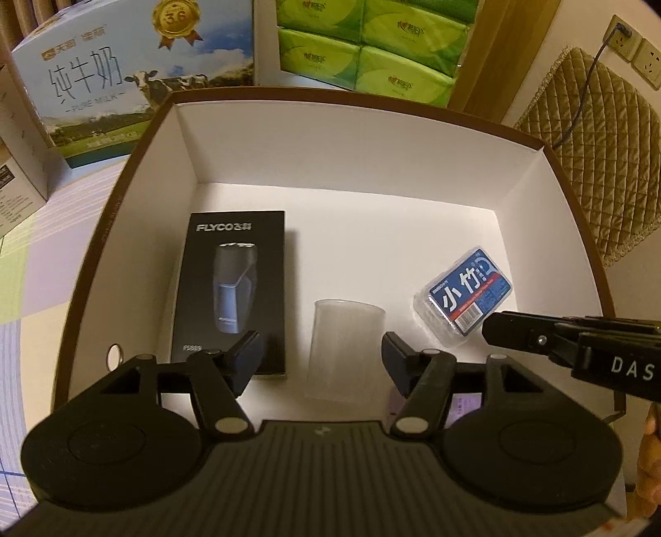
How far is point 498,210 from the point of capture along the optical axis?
31.1cm

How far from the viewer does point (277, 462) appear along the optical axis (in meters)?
0.050

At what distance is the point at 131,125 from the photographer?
280 mm

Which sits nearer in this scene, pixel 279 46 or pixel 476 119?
pixel 476 119

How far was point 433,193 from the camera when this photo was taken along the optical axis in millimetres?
305

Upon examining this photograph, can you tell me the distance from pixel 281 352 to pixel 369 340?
0.078m

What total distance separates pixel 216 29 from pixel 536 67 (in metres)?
0.773

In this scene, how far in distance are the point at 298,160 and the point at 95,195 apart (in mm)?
247

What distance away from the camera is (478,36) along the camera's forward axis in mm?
432

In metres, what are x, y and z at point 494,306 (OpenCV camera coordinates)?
(0.146, 0.037, 0.233)

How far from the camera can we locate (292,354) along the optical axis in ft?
0.766

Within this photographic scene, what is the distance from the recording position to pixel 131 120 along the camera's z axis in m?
0.275

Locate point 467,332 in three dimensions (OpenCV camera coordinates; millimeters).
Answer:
(114, 54, 221)

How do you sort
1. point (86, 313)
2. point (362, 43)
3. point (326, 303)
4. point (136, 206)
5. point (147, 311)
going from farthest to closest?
point (362, 43), point (326, 303), point (147, 311), point (136, 206), point (86, 313)

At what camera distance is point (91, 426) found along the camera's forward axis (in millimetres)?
48

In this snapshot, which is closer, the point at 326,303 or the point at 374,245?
the point at 326,303

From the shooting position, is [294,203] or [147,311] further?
[294,203]

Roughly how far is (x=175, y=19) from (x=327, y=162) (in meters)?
0.207

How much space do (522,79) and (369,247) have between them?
74.3 cm

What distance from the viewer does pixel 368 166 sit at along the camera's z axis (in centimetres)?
27.6

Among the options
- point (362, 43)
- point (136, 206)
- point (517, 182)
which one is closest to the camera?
point (136, 206)

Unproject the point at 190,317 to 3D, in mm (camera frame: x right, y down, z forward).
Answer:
(-89, 36, 193)

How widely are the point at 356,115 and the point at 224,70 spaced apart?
14.9 centimetres
